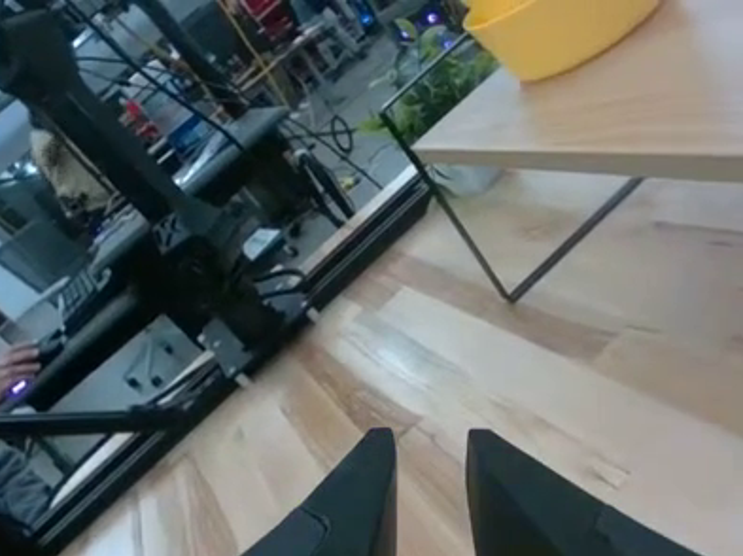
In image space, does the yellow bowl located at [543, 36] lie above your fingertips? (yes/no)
Yes.
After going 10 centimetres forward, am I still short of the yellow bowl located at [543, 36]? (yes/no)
yes
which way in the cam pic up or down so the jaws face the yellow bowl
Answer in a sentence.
In the camera picture, the jaws need to travel toward the yellow bowl by going up.
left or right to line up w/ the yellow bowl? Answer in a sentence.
Relative to the end effector, the yellow bowl falls on the right.
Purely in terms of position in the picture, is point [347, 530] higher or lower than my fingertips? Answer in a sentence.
In the picture, point [347, 530] appears lower than the fingertips.
